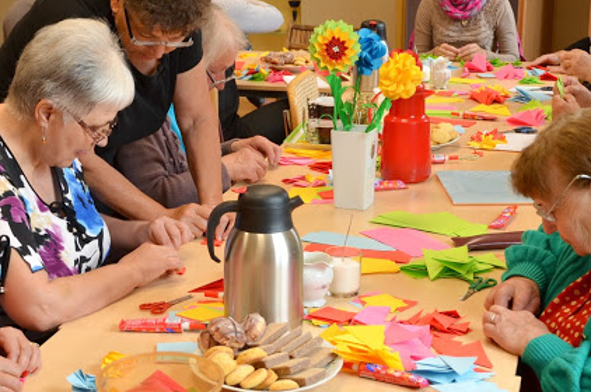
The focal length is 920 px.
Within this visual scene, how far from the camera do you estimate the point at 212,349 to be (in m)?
1.61

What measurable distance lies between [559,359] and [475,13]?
14.6 ft

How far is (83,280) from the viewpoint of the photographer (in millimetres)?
1980

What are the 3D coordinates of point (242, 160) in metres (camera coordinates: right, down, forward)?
(-0.18, -0.12, 3.14)

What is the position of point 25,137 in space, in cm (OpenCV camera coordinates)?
(-62, -13, 212)

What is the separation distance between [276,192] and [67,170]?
778 millimetres

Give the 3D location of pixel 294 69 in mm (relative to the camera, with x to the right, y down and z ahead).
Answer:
(-5, -705, 5178)

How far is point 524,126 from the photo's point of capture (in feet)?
12.3

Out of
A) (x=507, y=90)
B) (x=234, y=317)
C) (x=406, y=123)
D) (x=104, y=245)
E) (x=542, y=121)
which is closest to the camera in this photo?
(x=234, y=317)

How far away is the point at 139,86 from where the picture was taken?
277 cm

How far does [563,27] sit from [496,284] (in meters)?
7.16

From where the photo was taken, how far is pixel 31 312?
6.23ft

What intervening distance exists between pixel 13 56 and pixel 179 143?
2.48 feet

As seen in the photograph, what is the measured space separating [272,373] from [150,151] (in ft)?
5.18

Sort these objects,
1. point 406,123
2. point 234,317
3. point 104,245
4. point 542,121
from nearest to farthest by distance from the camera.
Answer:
point 234,317, point 104,245, point 406,123, point 542,121

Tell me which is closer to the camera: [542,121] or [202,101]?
[202,101]

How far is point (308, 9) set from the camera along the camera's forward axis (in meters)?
7.52

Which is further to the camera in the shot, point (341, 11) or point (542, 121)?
point (341, 11)

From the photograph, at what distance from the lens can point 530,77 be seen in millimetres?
4756

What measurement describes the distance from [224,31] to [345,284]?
62.8 inches

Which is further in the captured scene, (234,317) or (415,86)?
(415,86)

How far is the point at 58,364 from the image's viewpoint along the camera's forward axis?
170cm

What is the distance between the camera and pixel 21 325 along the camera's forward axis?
1950 millimetres
